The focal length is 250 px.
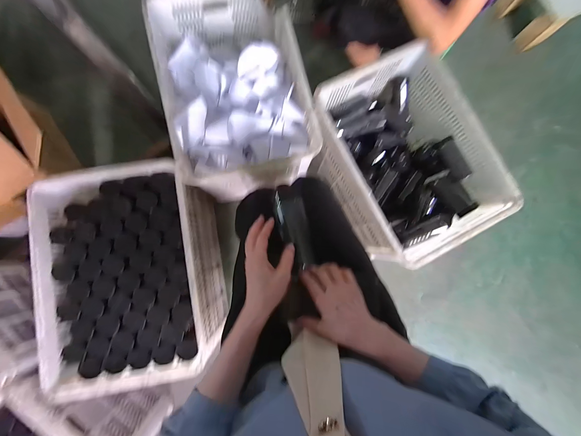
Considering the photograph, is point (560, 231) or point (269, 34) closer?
point (269, 34)

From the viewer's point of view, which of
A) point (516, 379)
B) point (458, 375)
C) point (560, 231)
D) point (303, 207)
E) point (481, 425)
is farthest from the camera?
point (560, 231)

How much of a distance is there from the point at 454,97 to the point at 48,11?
3.313 ft

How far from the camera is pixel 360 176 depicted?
72.6cm

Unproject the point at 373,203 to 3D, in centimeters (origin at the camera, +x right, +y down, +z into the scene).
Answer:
(24.2, -4.3, 72.7)

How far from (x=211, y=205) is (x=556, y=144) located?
1531mm

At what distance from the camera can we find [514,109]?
1.206 metres

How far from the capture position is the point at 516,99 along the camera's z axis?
3.903 ft

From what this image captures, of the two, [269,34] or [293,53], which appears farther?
[269,34]

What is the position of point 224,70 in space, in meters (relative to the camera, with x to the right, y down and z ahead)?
(-0.209, -0.465, 0.782)

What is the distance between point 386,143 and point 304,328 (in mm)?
870

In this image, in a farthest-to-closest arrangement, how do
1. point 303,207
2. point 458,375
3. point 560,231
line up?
point 560,231 > point 303,207 > point 458,375

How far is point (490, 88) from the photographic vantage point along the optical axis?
1.299 metres

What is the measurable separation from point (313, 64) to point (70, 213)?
3.338ft

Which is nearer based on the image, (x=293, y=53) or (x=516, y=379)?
(x=293, y=53)

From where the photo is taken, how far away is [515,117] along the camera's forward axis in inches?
47.54

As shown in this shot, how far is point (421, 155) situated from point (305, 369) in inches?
34.26

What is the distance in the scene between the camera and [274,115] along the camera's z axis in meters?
0.793

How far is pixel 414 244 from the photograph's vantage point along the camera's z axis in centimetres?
85.7

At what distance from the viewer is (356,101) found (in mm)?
891

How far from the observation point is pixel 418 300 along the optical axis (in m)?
1.041

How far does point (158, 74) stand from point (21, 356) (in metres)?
0.884

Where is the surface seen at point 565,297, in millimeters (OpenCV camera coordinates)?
(1199, 348, 1081)
